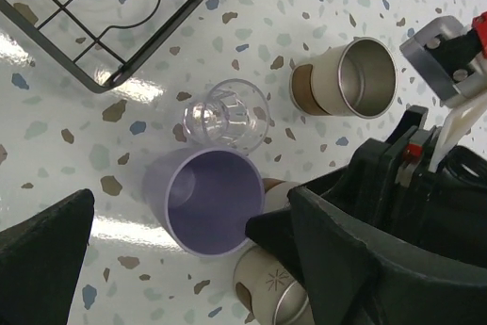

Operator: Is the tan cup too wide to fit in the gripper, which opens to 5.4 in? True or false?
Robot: false
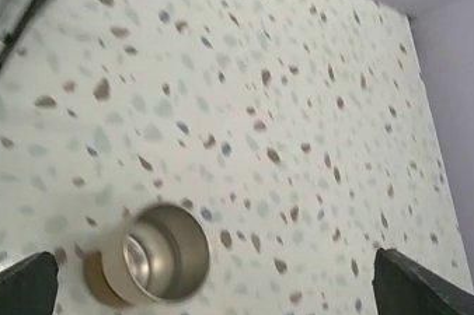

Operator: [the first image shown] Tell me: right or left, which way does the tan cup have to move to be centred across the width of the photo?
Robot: left
